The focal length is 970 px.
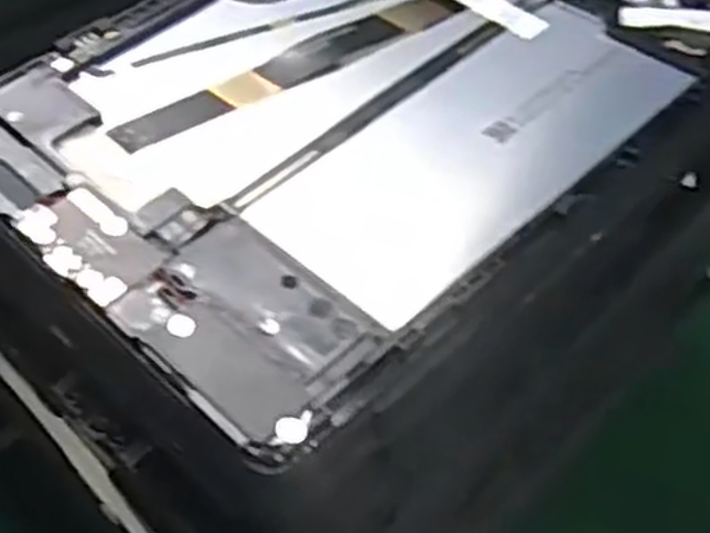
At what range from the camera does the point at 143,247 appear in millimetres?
233

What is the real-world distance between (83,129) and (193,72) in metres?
0.04

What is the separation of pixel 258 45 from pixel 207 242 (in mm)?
86

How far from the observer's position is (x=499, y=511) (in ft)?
1.14

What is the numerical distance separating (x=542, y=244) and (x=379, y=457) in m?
0.07

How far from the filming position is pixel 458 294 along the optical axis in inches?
9.06

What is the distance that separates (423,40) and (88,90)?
103mm

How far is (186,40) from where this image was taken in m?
0.30

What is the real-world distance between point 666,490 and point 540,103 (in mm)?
193

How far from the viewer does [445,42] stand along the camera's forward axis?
299 mm

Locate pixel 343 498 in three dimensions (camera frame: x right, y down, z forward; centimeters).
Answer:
(-0.4, 5.1, 22.3)

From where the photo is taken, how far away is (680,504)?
1.334 ft

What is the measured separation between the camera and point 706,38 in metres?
0.29

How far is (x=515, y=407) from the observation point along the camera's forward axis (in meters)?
0.29

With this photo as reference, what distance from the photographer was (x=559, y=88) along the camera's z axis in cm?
28.5

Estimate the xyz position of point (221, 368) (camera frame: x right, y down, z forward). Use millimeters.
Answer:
(-30, 22, 211)

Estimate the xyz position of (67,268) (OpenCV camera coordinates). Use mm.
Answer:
(-70, 1, 227)
